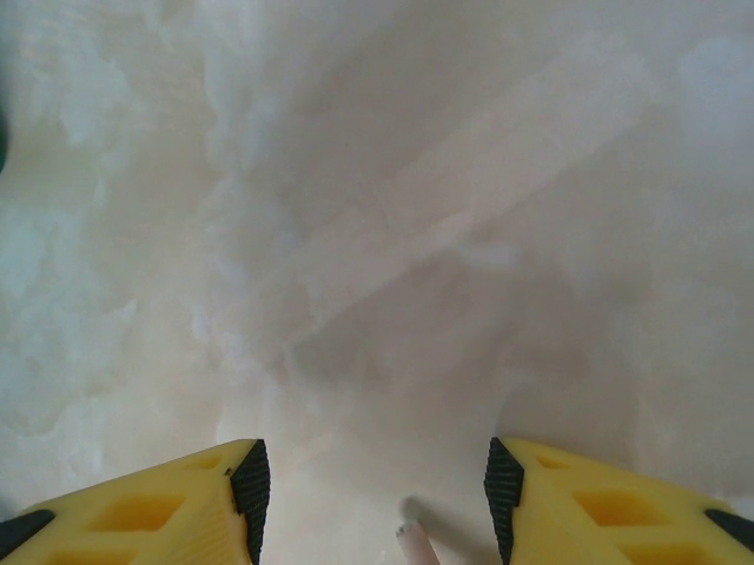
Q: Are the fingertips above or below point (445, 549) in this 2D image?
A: above
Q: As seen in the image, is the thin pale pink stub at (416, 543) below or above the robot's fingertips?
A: below
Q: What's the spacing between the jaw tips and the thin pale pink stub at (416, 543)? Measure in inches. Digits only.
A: 1.0
